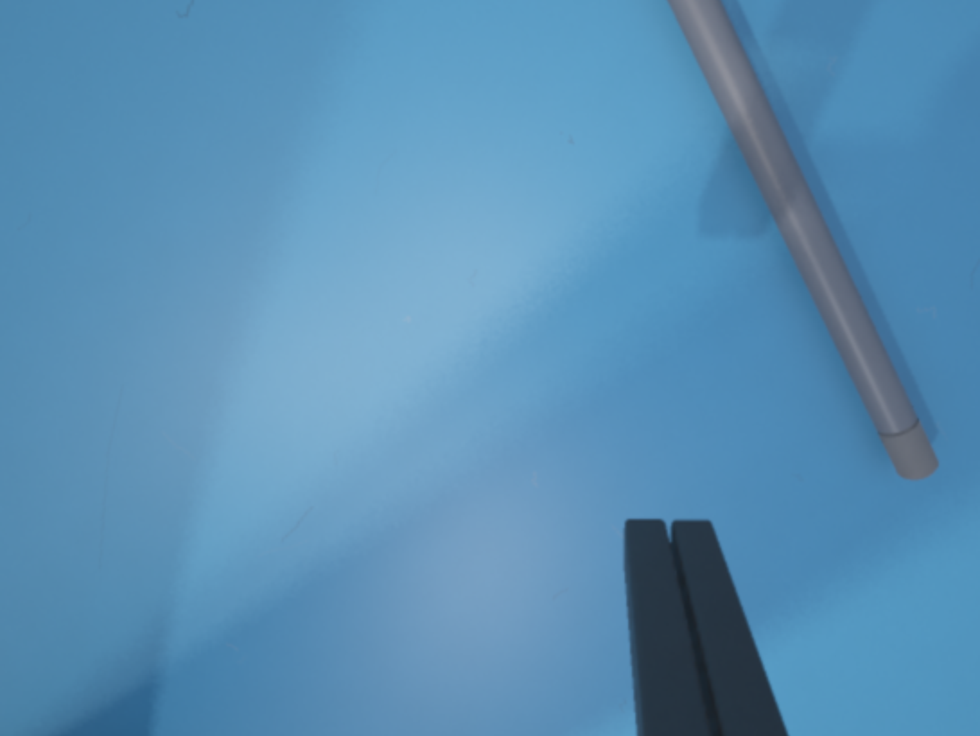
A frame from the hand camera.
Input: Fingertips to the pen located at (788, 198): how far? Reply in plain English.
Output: It's 3.2 inches.
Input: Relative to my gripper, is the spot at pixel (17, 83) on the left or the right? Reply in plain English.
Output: Left.
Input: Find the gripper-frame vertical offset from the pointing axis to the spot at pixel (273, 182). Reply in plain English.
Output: Roughly 2.4 inches up.
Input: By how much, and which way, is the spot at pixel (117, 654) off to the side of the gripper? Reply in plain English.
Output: Maybe 6.1 inches left.
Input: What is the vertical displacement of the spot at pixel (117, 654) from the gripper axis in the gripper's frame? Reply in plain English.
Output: Approximately 3.0 inches down.
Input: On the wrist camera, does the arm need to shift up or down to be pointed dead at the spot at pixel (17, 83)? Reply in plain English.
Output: Move up in the image.
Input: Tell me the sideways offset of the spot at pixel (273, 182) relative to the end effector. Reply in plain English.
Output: It comes to 3.6 inches left.
